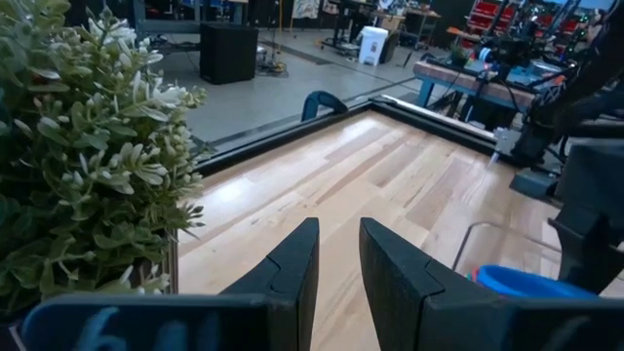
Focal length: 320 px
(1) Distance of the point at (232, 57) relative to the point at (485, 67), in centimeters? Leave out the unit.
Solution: 253.7
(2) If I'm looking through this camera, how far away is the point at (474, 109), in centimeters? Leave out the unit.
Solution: 184.3
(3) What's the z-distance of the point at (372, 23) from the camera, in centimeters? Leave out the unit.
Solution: 511.2
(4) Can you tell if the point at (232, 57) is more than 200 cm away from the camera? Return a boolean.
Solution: true
